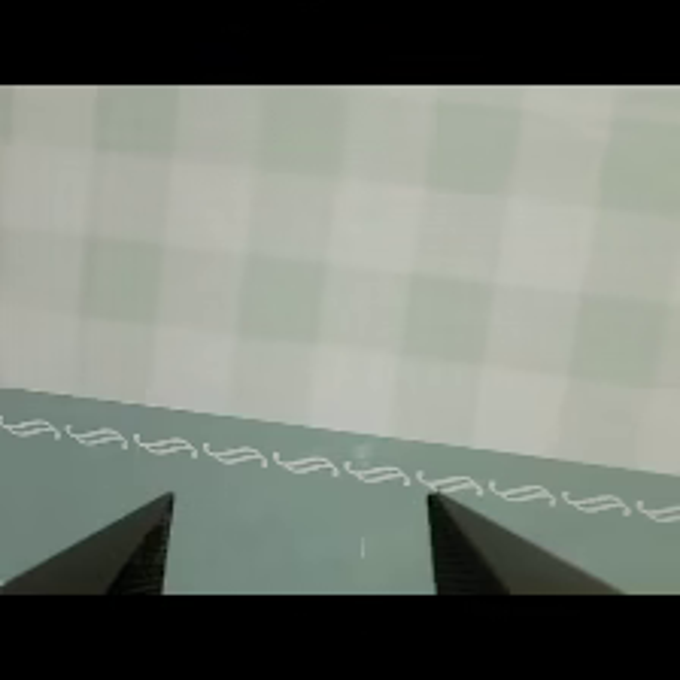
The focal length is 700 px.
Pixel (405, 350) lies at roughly 33.4 cm from the camera.
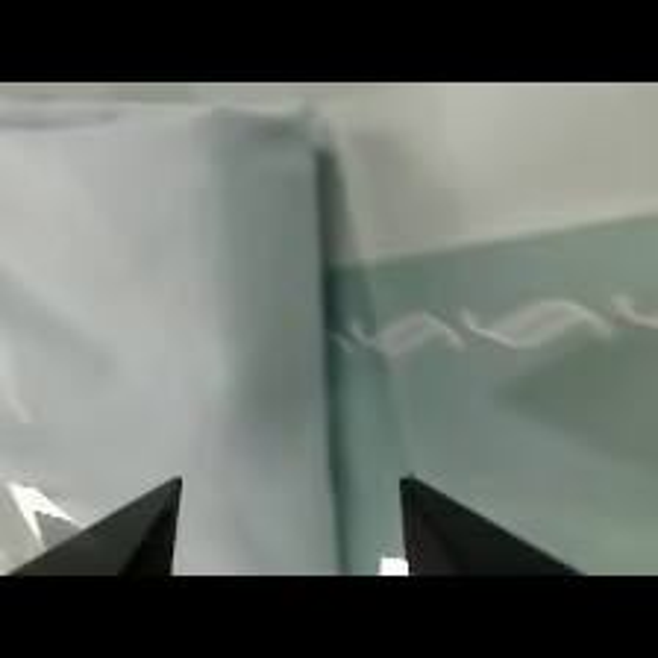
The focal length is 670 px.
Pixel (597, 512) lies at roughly 14.6 cm from the camera.
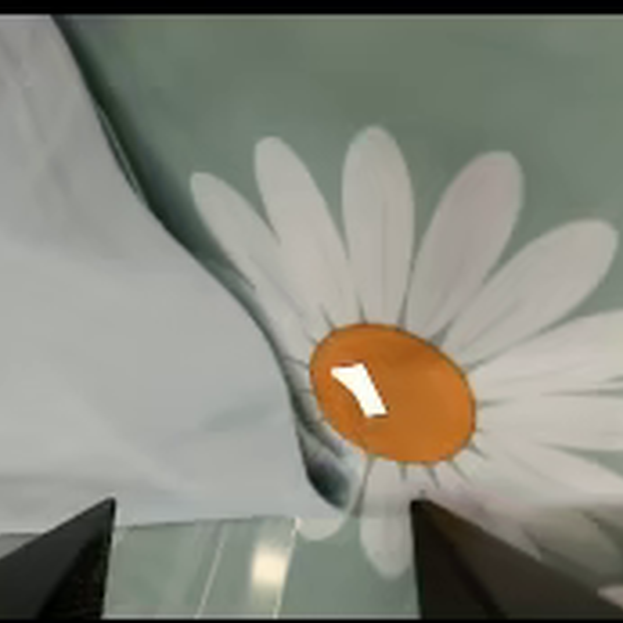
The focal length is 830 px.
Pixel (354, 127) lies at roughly 15.8 cm from the camera.
